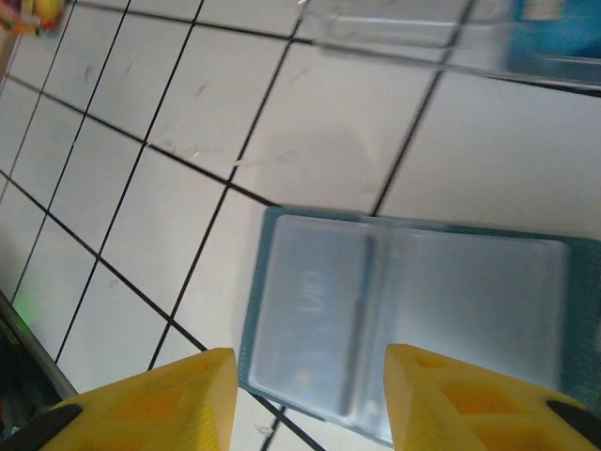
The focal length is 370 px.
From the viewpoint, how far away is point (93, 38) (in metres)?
0.355

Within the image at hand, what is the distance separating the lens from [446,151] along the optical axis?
0.176 m

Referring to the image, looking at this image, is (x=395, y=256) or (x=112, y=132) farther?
(x=112, y=132)

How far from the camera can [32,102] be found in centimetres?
39.8

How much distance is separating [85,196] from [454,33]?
1.001 ft

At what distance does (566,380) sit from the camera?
13.5 cm

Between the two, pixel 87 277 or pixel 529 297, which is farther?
pixel 87 277

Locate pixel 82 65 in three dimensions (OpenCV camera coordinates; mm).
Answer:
(-213, -160, 358)

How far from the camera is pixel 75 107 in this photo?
35.3 cm

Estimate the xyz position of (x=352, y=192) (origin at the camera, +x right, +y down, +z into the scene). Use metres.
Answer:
(0.028, -0.020, 0.197)

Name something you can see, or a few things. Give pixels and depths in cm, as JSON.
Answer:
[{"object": "opened soft teal card holder", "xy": [405, 319], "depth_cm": 16.6}]

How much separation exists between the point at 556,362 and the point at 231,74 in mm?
243

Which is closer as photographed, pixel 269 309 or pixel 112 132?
pixel 269 309

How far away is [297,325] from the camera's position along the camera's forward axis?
0.628ft

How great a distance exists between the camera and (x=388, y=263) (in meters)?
0.174

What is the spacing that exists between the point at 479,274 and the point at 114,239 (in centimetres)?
26.1

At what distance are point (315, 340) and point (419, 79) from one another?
142mm

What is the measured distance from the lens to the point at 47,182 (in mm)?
357
